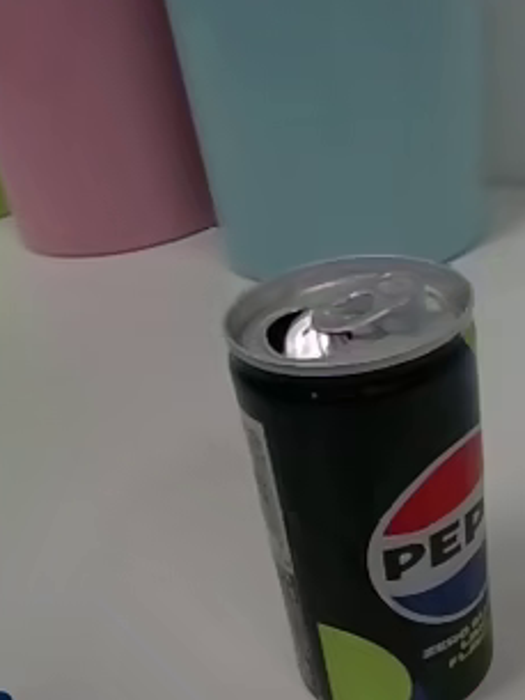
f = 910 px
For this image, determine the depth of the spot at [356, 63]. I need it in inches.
I'd estimate 16.0 inches.

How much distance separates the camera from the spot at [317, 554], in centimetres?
18.9 centimetres or so.

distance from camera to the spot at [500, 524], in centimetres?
Approximately 27.1 centimetres.

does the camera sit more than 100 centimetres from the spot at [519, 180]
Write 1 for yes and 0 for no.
0

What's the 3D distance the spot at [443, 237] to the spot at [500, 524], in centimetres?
~21.2 centimetres

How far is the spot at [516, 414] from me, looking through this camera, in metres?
Its depth is about 0.324 metres.

